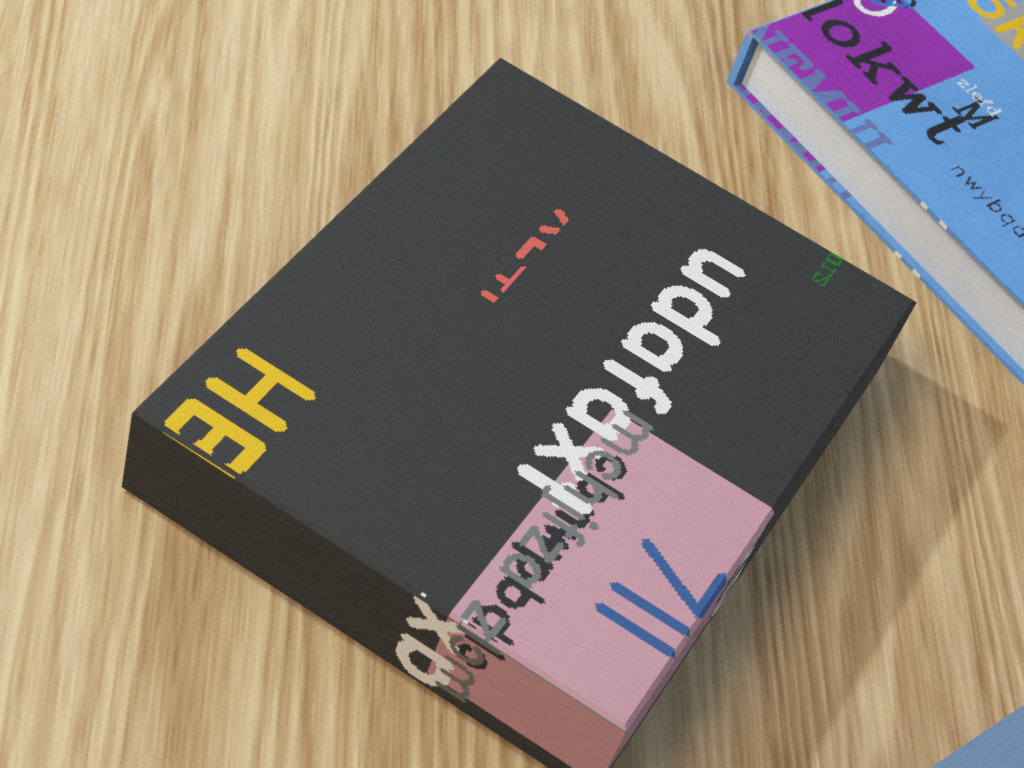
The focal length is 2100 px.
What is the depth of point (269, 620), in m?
0.34
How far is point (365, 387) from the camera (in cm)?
34.4
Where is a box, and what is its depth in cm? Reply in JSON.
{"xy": [520, 413], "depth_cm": 34.8}
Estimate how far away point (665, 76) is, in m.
0.44
